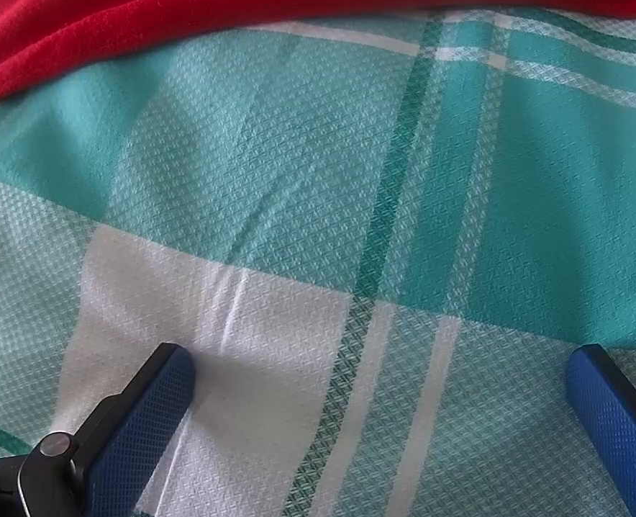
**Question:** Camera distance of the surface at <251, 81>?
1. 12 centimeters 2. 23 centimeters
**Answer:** 1. 12 centimeters

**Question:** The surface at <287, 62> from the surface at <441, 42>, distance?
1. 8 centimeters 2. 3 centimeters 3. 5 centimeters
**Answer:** 3. 5 centimeters

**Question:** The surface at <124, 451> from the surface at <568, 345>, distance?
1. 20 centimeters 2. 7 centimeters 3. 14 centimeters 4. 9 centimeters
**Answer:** 4. 9 centimeters

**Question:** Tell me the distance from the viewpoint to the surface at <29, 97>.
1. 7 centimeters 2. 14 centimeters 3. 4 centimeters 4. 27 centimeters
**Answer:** 2. 14 centimeters

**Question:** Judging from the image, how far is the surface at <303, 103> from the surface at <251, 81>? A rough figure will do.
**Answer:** 2 centimeters

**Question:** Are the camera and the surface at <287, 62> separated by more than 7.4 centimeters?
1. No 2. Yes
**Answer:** 2. Yes

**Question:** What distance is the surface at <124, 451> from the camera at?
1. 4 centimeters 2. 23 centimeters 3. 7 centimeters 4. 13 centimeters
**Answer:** 3. 7 centimeters

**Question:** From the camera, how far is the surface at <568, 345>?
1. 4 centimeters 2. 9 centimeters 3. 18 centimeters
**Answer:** 2. 9 centimeters

